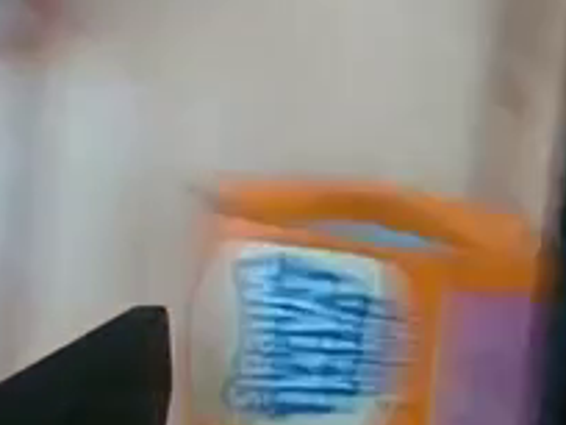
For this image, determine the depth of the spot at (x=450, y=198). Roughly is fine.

Around 24 centimetres.

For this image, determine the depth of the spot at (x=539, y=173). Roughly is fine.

Around 24 centimetres.

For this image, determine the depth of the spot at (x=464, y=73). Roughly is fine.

Around 24 centimetres.

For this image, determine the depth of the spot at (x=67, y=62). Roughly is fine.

Around 23 centimetres.

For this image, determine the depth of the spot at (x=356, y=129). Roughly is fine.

Around 24 centimetres.

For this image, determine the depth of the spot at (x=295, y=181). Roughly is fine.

Around 23 centimetres.

